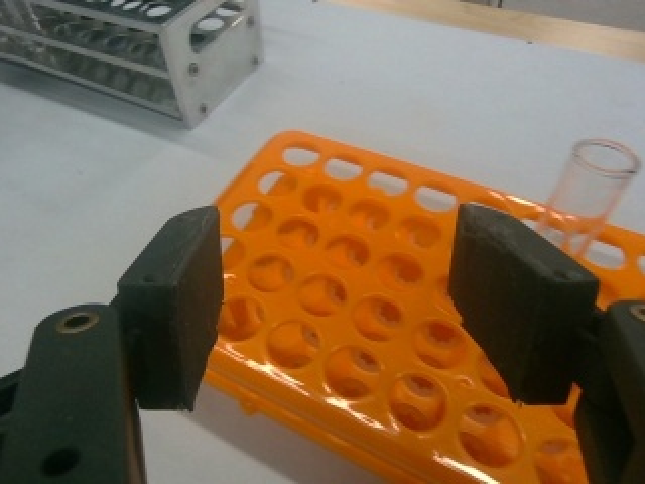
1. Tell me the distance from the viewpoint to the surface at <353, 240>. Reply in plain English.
It's 18.1 cm away.
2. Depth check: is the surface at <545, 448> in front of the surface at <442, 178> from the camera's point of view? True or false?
True
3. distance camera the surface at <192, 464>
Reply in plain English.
Maybe 17.2 cm.
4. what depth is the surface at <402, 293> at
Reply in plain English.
Approximately 16.5 cm.
